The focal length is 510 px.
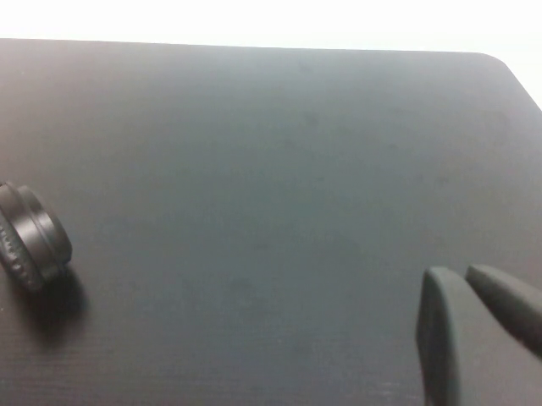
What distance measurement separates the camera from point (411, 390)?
24.7 cm

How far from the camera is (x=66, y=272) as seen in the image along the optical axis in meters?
0.287

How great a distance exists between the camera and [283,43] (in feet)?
1.824

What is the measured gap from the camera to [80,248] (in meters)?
0.301

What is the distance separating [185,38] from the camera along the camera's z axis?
55.5 centimetres

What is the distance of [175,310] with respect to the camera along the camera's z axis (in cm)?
27.1

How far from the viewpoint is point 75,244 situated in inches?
11.94

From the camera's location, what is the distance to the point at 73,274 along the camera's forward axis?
28.6cm

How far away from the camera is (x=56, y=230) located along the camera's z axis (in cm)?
26.9
